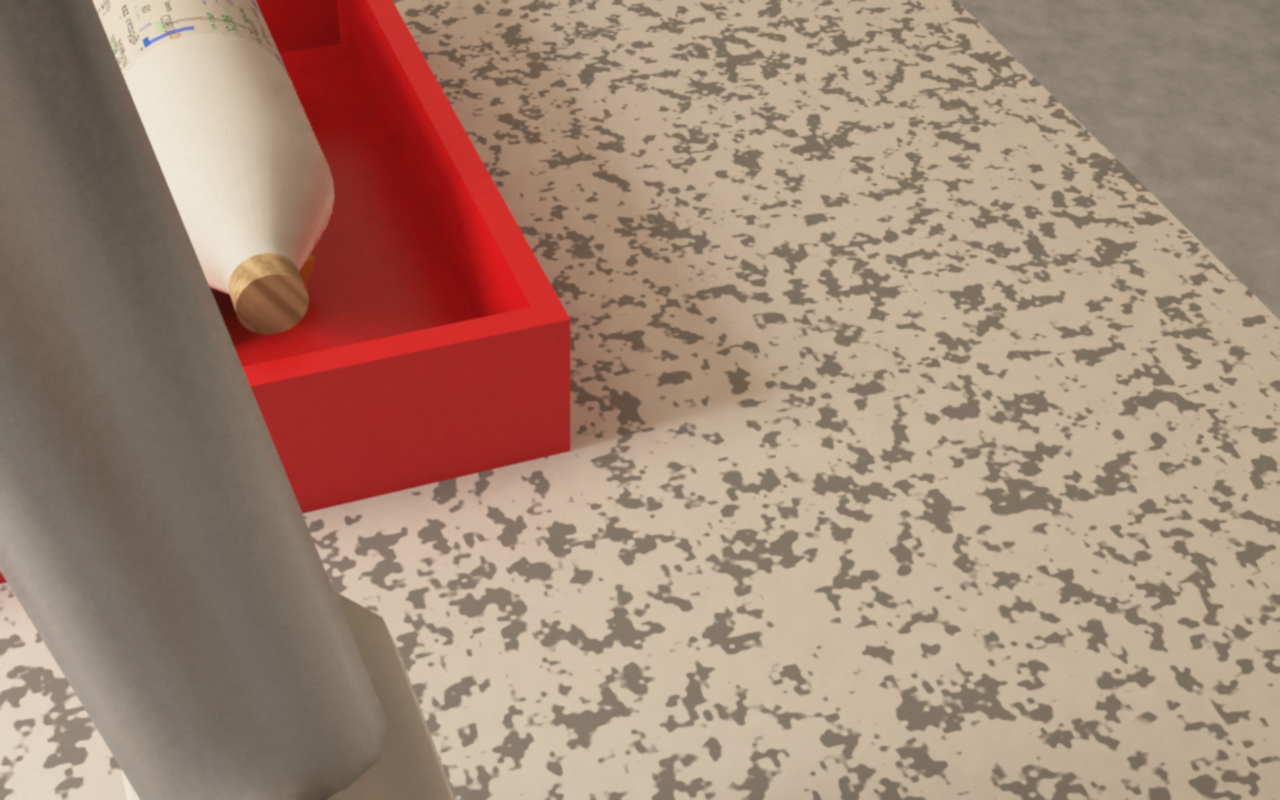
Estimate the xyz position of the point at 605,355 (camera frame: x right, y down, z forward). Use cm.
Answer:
(-1.7, -2.1, 83.2)

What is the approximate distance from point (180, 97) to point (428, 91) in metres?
0.145

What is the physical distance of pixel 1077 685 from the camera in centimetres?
68.3

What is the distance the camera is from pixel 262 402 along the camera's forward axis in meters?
0.700

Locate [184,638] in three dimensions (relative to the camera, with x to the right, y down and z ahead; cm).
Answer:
(-10.3, 5.4, 39.2)

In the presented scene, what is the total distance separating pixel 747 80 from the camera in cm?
103.2

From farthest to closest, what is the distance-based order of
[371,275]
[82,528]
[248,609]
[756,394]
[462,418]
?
[371,275]
[756,394]
[462,418]
[248,609]
[82,528]

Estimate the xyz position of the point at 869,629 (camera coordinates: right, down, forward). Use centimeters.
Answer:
(9.3, 9.3, 70.3)

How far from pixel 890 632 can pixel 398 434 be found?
22.1 centimetres

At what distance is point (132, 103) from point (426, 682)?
0.378m

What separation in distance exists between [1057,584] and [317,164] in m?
0.367

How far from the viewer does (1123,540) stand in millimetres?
746

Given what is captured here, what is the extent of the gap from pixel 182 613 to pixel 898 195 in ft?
2.056

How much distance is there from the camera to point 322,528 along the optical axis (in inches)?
29.09

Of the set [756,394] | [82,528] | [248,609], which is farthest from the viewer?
[756,394]

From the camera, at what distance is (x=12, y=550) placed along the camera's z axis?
37.2 centimetres

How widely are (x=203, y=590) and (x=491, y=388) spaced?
0.357 m

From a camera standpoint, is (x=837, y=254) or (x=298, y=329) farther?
(x=837, y=254)

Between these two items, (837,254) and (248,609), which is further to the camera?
(837,254)

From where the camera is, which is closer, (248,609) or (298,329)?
(248,609)

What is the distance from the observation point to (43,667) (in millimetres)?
677

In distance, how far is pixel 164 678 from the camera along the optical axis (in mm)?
399

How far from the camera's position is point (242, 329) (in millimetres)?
835
